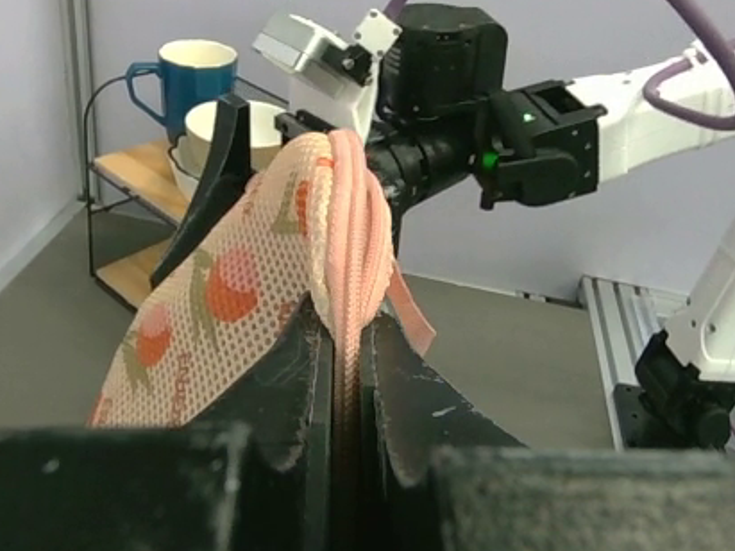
**Tell me the distance from the viewpoint to the point at column 152, row 49. Answer in mm. Just the number.**
893

**How far is it from the point at column 15, row 507 over to the point at column 263, row 315 in mm? Just the number.**
133

**Estimate the distance that separates the point at column 261, row 389 and the point at column 152, row 49. Answer in mm. Just the number.**
901

**Which is closest to the camera between the point at column 261, row 389 and the point at column 120, row 204?**
point at column 261, row 389

**Is the point at column 15, row 197 more than 380 millimeters from where the picture was taken? True or false?**
true

**So how far away from us is the point at column 494, row 54 in this picture in mm? Just the number.**
408

**What is the depth value of the point at column 15, row 507 in mm? Just the number.**
33

